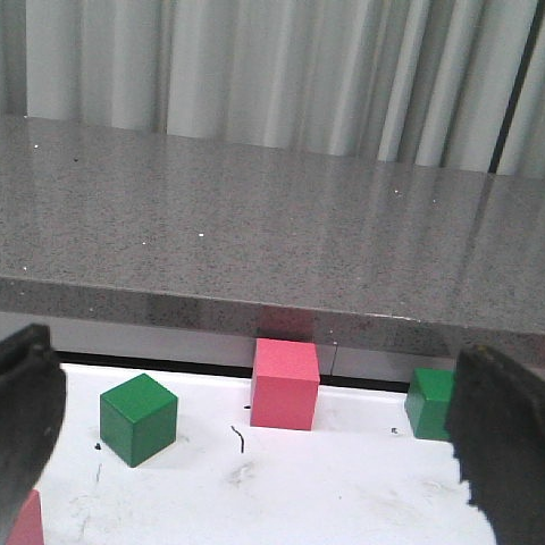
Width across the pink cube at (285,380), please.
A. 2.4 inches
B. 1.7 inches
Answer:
A
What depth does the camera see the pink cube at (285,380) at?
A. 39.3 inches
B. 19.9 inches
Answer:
B
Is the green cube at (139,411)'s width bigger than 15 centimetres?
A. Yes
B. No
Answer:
B
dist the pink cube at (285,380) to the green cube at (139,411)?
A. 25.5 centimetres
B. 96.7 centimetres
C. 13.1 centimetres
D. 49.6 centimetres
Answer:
C
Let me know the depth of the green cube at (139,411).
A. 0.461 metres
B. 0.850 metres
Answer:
A
